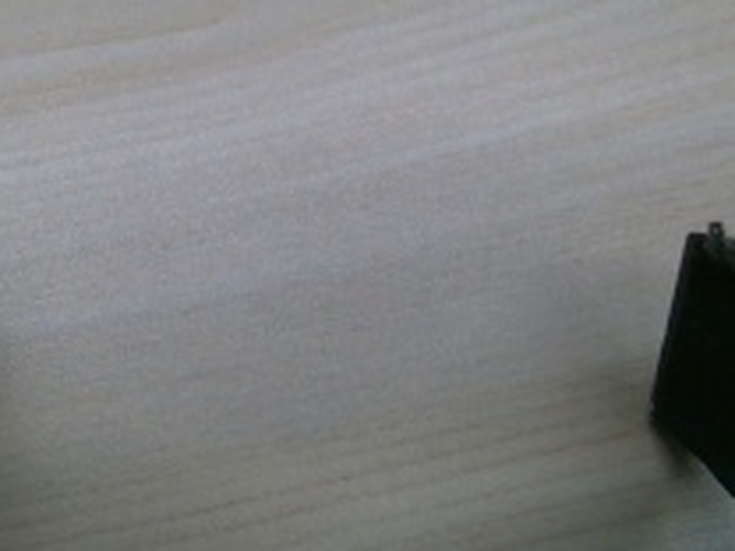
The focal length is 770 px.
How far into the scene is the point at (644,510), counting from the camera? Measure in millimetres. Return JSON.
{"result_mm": 103}
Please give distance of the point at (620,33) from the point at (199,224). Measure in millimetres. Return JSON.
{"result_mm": 77}
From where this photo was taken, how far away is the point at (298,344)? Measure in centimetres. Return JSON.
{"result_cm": 10.4}
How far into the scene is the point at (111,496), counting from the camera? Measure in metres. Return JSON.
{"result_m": 0.093}
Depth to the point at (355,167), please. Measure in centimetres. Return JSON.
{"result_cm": 11.6}
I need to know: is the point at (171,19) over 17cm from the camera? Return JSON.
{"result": false}
